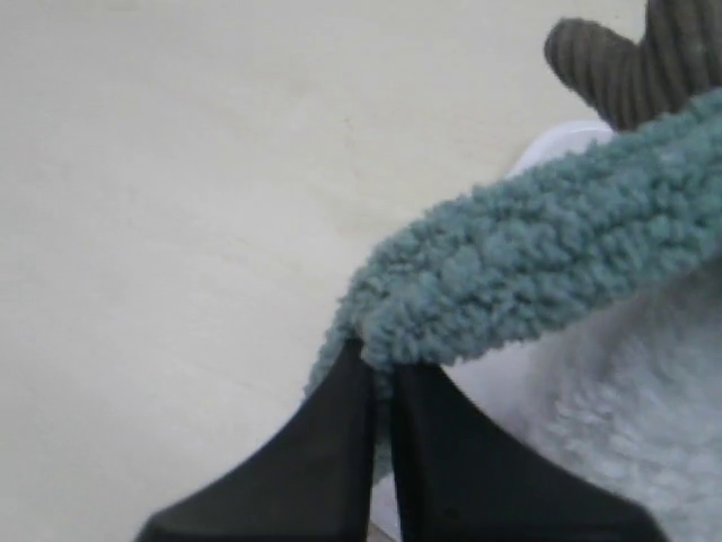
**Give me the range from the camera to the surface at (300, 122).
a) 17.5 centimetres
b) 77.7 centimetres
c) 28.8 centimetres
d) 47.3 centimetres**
c)

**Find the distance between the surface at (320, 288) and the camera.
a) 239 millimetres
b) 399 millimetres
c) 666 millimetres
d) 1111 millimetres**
a)

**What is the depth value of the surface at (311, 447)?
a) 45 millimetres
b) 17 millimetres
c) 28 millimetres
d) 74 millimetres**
d)

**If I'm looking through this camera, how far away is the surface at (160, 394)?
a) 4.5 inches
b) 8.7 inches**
b)

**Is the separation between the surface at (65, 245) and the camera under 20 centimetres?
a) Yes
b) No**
b)

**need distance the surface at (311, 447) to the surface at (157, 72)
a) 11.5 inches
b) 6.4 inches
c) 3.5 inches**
a)

